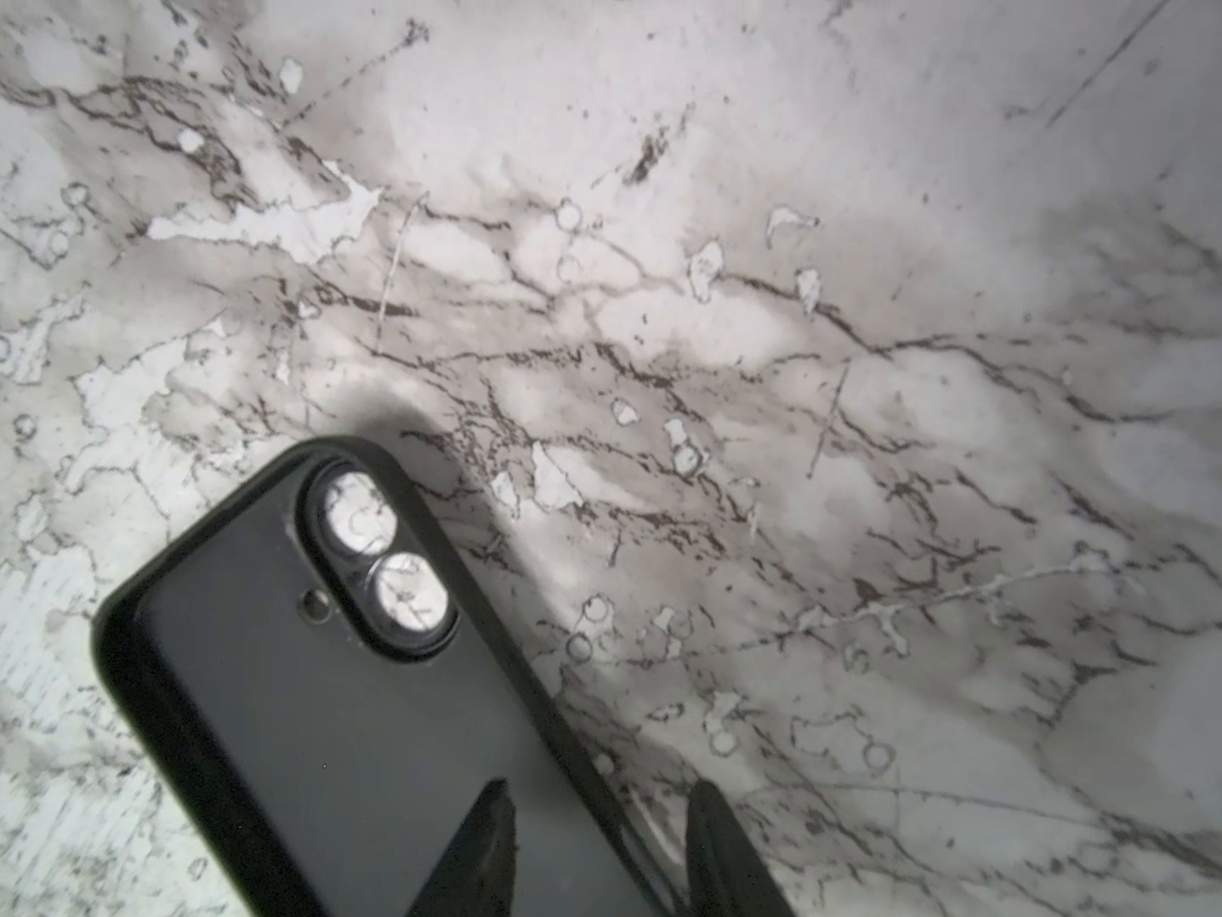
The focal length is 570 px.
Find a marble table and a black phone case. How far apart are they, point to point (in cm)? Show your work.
Marble table: at (959, 355), depth: about 10.2 cm
Black phone case: at (338, 725), depth: about 11.9 cm
Gap in the image plane: about 13.7 cm
Depth gap = 11.9 - 10.2 = 1.7 cm
Straight-line distance = sqrt(gap in the image plane^2 + depth gap^2) = sqrt(13.7^2 + 1.7^2) = 13.8 cm
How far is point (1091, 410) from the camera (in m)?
0.100
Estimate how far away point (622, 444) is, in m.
0.108
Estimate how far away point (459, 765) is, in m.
0.117
